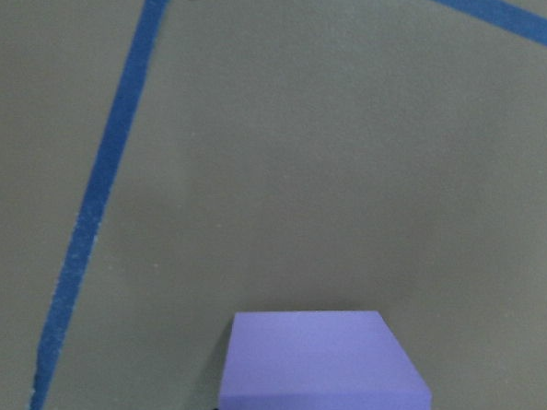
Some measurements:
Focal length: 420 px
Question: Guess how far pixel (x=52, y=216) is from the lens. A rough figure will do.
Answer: Around 0.18 m.

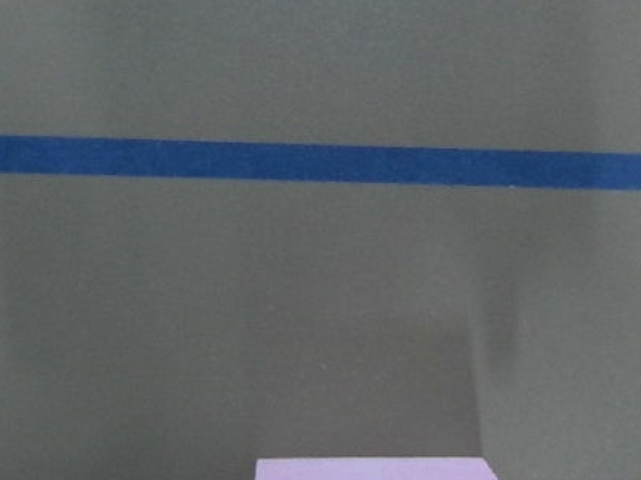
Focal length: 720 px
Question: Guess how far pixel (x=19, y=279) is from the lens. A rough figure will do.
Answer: Around 0.19 m.

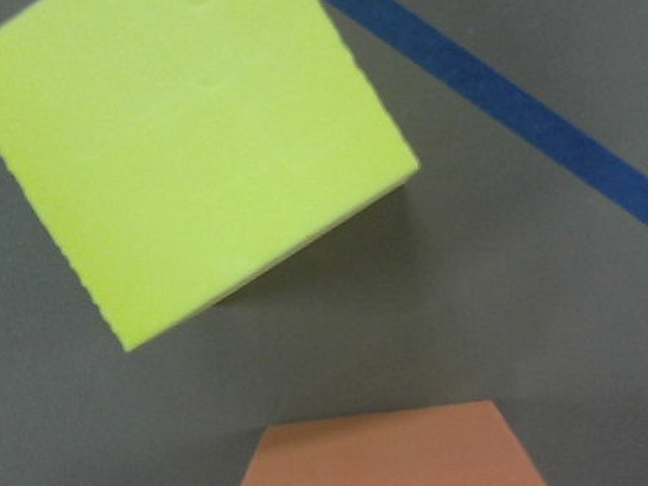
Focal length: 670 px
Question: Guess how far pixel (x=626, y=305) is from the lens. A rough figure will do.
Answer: Around 0.17 m.

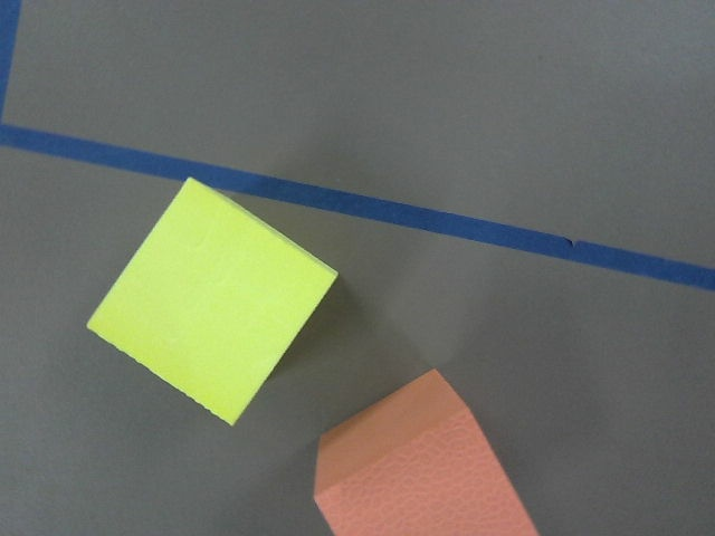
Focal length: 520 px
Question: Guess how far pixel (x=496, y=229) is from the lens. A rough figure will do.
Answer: Around 0.24 m.

